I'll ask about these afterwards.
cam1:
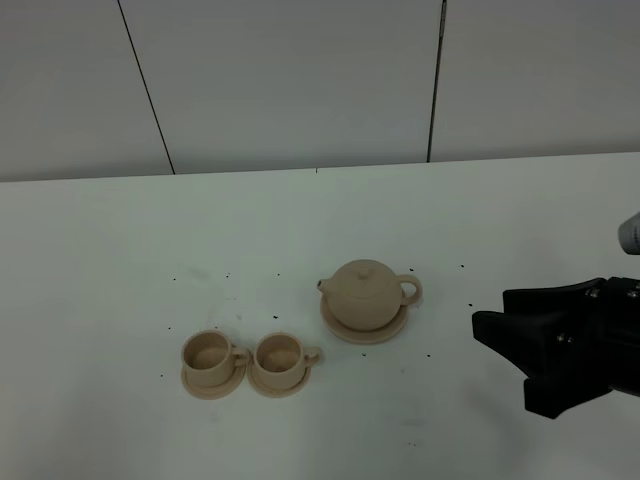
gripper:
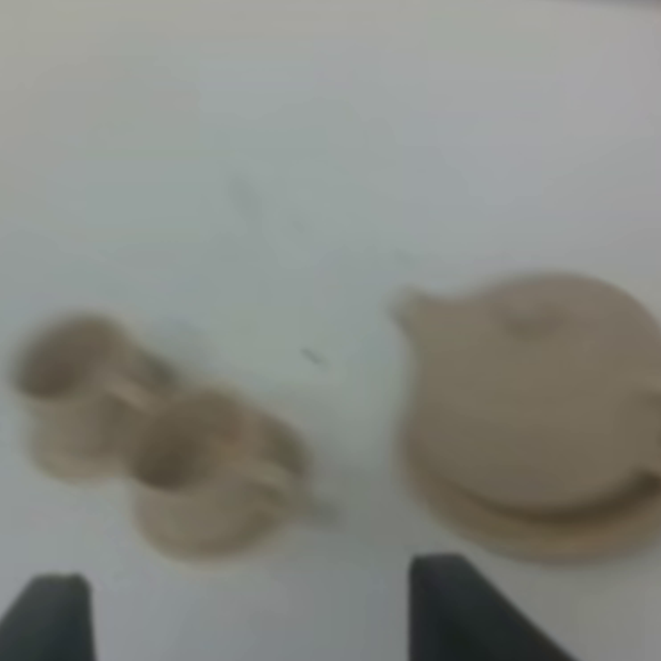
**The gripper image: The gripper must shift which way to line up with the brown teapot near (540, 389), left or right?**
Right

